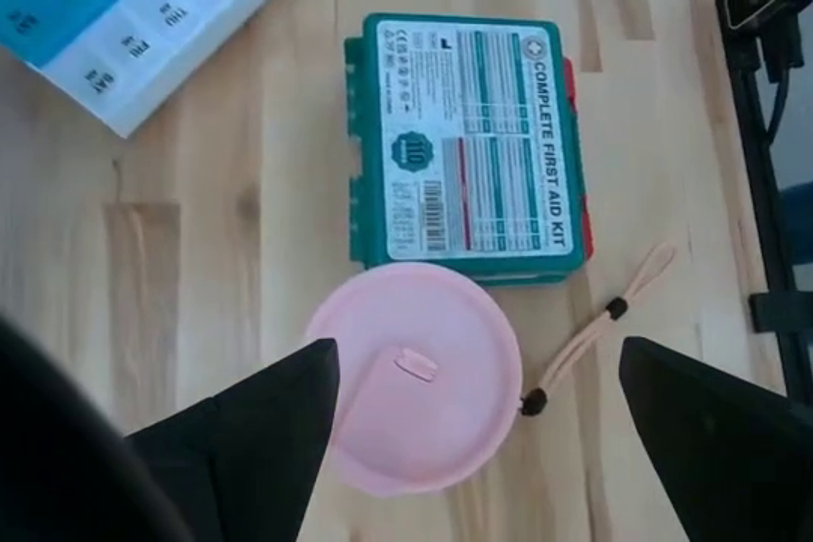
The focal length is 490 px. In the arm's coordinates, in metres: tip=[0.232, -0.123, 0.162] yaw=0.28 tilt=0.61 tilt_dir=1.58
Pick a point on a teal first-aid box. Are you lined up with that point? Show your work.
Teal first-aid box: pixel (468, 200)
Spot straight below the gripper: (424, 375)
Offset right in the picture ≈ 0.027 m
Offset up in the picture ≈ 0.089 m
Picture right, in the arm's axes = (cos(yaw), sin(yaw)) = (cos(0.28), sin(0.28)) = (0.961, 0.276)
Picture up, in the arm's axes = (-sin(yaw), cos(yaw)) = (-0.276, 0.961)
Move = offset right × picture right + offset up × picture up = 0.027 × (0.961, 0.276) + 0.089 × (-0.276, 0.961) = (0.001, 0.093) m
New position = tip + move = (0.232, -0.123) + (0.001, 0.093) = (0.233, -0.030) m
Distance to move = √(0.001² + 0.093²) = 0.093 m
Lined up (within 0.02 m)? 0.093 ≥ 0.02, so no
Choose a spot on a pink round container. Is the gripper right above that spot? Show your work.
Pink round container: pixel (428, 404)
Spot straight below the gripper: (424, 375)
Offset right in the picture ≈ 0.001 m
Offset up in the picture ≈ -0.011 m
Picture right, in the arm's axes = (cos(yaw), sin(yaw)) = (cos(0.28), sin(0.28)) = (0.961, 0.276)
Picture up, in the arm's axes = (-sin(yaw), cos(yaw)) = (-0.276, 0.961)
Move = offset right × picture right + offset up × picture up = 0.001 × (0.961, 0.276) + (-0.011) × (-0.276, 0.961) = (0.004, -0.010) m
New position = tip + move = (0.232, -0.123) + (0.004, -0.010) = (0.236, -0.133) m
Distance to move = √(0.004² + (-0.010)²) = 0.011 m
Lined up (within 0.02 m)? 0.011 < 0.02, so yes
